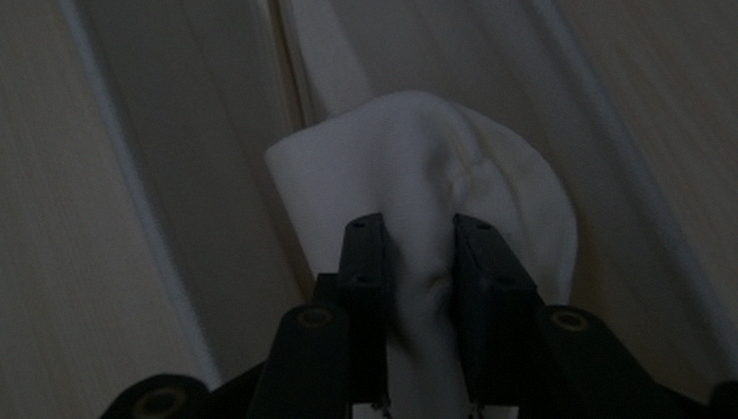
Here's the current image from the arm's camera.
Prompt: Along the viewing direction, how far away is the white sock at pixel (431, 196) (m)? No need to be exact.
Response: 0.10 m

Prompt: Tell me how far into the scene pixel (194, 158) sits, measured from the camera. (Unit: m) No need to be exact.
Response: 0.13 m

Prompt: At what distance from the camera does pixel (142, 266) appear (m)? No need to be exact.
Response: 0.20 m

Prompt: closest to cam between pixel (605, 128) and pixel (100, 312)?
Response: Pixel (605, 128)

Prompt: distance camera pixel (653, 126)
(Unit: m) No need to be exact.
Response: 0.19 m

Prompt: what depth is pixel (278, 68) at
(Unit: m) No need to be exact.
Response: 0.20 m

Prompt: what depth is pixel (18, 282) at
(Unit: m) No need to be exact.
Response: 0.20 m

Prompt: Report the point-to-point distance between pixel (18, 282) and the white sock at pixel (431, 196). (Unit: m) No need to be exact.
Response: 0.21 m

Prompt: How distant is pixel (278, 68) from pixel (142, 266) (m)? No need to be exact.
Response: 0.11 m

